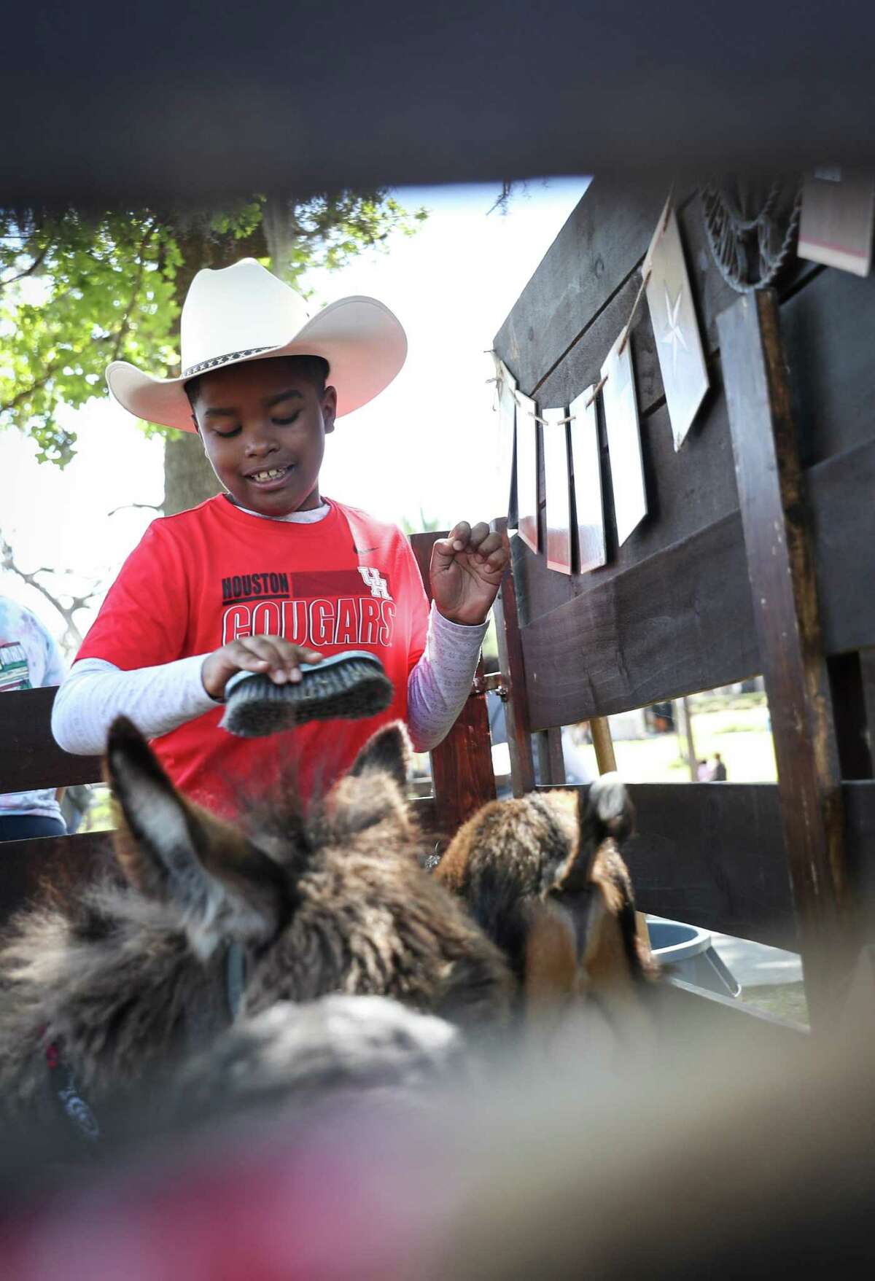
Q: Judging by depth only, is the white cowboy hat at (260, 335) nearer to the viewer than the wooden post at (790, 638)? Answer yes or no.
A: No.
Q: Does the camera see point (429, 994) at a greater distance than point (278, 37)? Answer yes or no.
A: Yes.
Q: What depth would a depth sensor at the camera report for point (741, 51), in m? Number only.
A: 0.79
